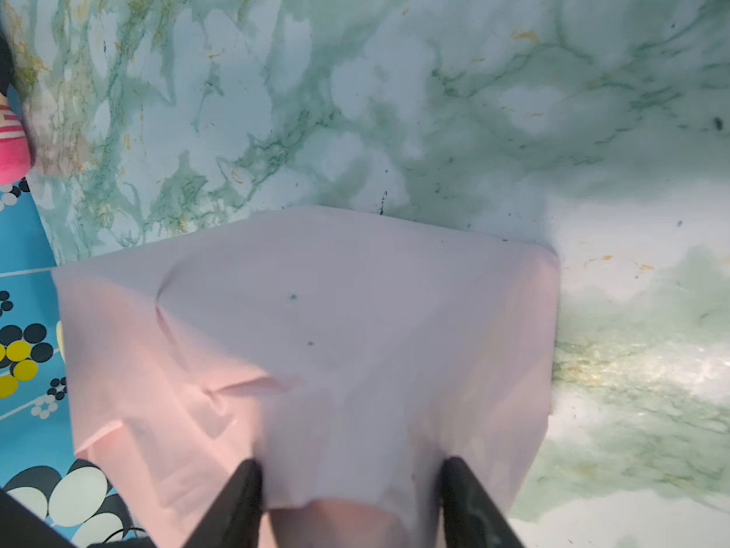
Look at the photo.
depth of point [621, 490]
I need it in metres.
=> About 0.180 m
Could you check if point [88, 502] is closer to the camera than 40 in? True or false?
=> True
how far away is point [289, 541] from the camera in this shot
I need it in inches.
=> About 3.2 in
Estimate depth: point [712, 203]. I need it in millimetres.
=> About 138 mm
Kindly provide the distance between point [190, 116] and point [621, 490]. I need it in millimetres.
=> About 320 mm
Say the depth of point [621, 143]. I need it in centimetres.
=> About 14.6 cm
